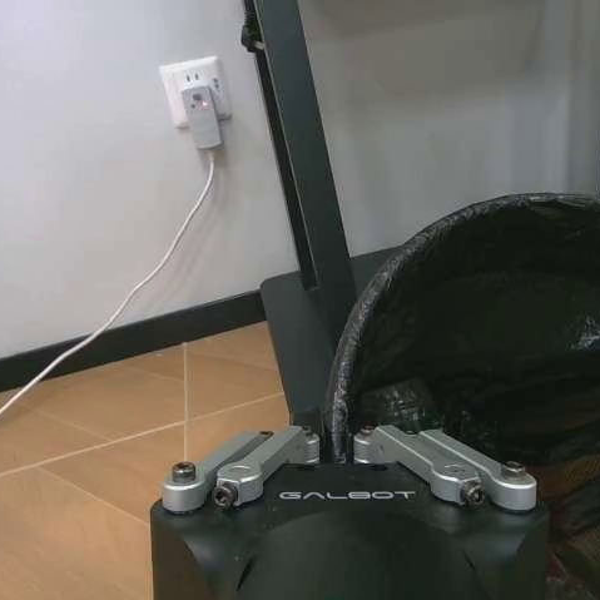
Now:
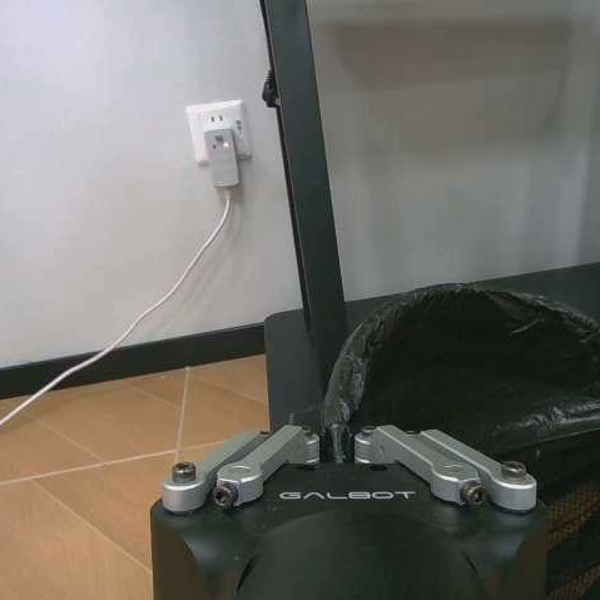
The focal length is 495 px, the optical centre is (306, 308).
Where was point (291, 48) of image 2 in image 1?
out of view
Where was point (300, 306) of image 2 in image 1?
[295, 268]
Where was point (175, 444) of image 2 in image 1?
[183, 415]
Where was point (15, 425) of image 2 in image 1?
[12, 416]
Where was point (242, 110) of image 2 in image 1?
[218, 67]
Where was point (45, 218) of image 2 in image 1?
[22, 197]
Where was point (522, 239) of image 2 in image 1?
[511, 183]
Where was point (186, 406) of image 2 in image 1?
[188, 379]
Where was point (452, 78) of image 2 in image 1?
[430, 19]
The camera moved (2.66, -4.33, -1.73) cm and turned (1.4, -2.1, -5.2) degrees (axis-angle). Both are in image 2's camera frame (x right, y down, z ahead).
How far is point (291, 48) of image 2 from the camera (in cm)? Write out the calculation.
In image 1: out of view, so can't triangulate
Depth ≈ 49.7 cm
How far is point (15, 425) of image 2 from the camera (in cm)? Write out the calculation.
In image 1: (12, 416)
Lens distortion: small
Corrected for the turn = (12, 416) rotated by (-1.4, 2.1, 5.2) degrees = (26, 400)
Parallax in y = 400 − 425 = -25 px
Pixels from centre = 400 − 308 = 92 px
Depth = (focal length × move down − pixels from centre × move ahead) / parallax = (495 × (-4.33) − 92 × (-1.73)) / (-25) = (-2143.35 − (-159.16)) / (-25) = -1984.19 / (-25) = 79.4 cm
